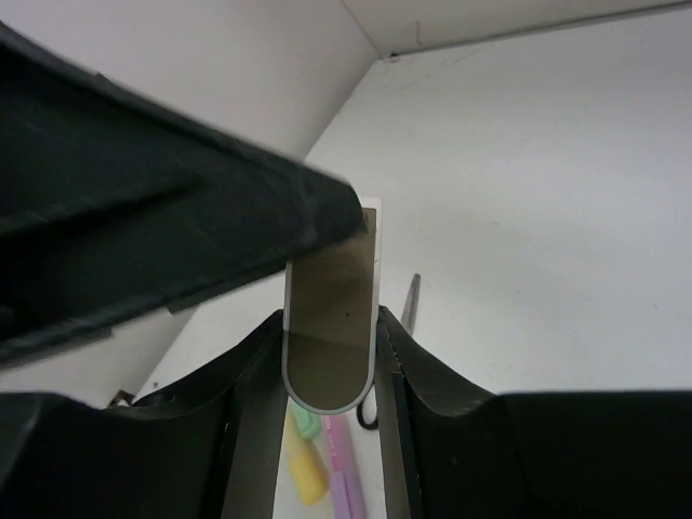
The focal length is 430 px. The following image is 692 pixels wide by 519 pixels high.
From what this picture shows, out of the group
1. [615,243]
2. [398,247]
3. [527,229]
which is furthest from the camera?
[398,247]

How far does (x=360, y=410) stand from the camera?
0.385 m

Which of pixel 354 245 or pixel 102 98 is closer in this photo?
pixel 102 98

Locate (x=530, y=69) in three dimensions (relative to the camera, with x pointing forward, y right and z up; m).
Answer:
(0.496, 0.213, 0.226)

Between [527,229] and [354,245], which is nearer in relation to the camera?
[354,245]

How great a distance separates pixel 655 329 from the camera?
28.3 centimetres

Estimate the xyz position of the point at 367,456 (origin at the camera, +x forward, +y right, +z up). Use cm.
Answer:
(36.0, 1.6, -16.4)

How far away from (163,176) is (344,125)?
63.9cm

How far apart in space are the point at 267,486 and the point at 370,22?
785mm

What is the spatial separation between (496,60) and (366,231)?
526 mm

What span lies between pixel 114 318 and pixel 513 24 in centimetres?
64.7

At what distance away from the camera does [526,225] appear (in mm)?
387

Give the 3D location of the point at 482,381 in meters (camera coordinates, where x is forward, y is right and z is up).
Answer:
(0.336, 0.106, -0.093)

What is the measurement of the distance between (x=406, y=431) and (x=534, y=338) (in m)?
0.287

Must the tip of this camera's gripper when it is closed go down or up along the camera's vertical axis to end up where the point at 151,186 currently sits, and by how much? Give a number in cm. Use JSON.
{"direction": "up", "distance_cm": 3.5}

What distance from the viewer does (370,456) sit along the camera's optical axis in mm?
359

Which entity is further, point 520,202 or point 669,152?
point 520,202

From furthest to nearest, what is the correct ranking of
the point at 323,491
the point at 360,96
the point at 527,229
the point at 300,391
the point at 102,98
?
the point at 360,96 → the point at 527,229 → the point at 323,491 → the point at 300,391 → the point at 102,98

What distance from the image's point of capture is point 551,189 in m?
0.390

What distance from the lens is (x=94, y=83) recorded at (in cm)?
8.7

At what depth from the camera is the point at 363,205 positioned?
0.125 m

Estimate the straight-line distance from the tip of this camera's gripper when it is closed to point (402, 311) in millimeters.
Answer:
278

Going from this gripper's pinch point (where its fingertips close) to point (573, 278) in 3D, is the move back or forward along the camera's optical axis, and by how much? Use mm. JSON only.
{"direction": "forward", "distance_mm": 186}

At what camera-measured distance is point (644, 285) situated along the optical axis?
0.301 meters

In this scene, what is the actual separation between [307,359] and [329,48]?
28.89 inches

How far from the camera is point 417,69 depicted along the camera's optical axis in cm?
65.1

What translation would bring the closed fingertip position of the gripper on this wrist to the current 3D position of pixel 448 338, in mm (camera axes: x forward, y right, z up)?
(225, 93, -48)
